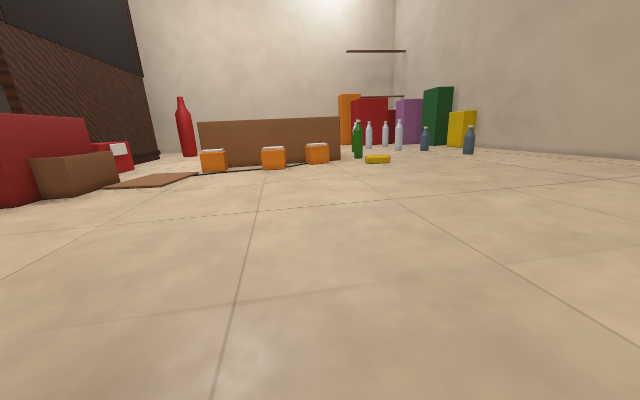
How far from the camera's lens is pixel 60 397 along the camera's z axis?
0.249m

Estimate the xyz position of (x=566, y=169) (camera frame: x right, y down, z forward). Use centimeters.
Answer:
(119.8, -14.8, 122.0)

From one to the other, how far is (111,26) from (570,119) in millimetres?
3606

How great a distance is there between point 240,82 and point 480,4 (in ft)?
9.741

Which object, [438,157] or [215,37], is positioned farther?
[215,37]

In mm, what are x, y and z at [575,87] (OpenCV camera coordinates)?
(1642, -723, 1614)

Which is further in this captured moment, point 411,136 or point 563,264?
point 411,136

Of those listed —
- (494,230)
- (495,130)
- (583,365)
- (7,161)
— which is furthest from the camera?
(495,130)

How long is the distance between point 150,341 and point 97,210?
33.14 inches

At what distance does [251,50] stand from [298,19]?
0.804m

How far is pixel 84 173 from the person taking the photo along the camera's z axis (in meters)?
1.180

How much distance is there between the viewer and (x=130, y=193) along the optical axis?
3.772ft

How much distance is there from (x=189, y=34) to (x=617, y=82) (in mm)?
4302

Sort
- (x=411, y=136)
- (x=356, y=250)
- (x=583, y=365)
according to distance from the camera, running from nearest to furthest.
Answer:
(x=583, y=365) → (x=356, y=250) → (x=411, y=136)

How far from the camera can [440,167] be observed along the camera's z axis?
56.73 inches

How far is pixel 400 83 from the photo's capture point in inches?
150.35

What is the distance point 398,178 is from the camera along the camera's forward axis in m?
1.197

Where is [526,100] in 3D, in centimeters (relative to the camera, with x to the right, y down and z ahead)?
(159.1, -76.7, 193.5)

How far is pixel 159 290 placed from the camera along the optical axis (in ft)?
1.359

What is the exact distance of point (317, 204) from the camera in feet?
2.774

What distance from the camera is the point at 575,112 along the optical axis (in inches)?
64.01

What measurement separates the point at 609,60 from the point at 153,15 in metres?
4.579

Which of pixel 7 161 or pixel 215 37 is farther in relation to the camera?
pixel 215 37
